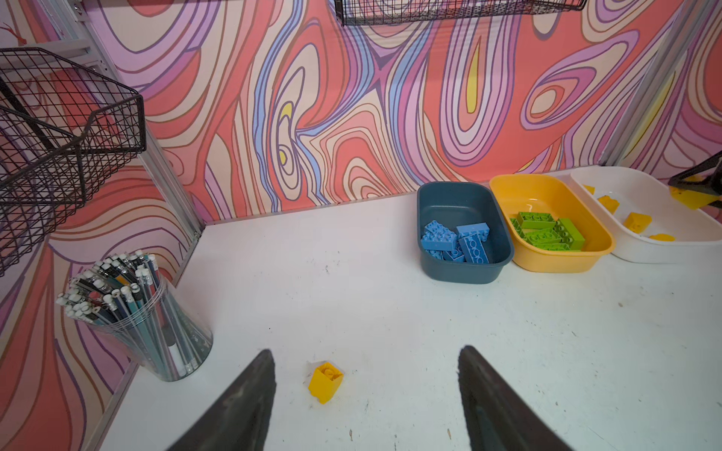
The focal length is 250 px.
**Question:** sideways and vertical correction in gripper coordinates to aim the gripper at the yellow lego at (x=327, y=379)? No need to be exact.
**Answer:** Move 5 centimetres left and 24 centimetres down.

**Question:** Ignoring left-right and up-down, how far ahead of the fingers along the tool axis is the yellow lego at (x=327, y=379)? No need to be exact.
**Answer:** 15 centimetres ahead.

